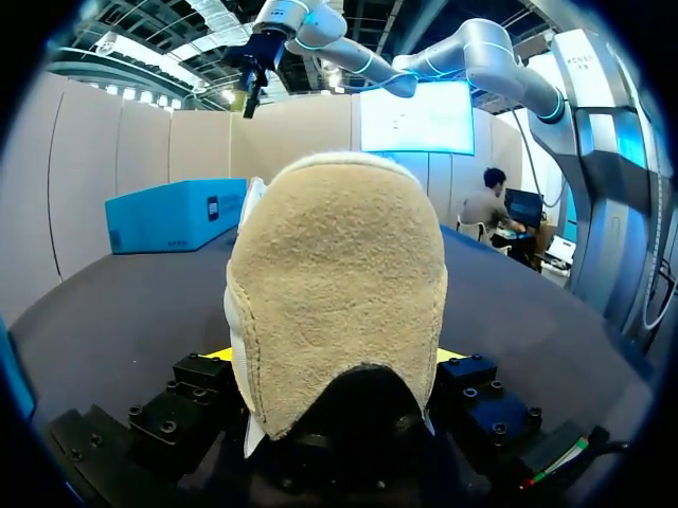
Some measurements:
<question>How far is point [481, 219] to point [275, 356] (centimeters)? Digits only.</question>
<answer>210.6</answer>
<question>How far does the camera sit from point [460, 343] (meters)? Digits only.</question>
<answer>0.156</answer>
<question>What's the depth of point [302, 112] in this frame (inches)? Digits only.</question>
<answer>81.4</answer>
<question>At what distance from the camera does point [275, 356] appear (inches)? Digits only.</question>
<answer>2.1</answer>
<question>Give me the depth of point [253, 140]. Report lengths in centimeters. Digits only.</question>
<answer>226.7</answer>
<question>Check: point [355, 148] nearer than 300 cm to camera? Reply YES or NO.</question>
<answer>YES.</answer>
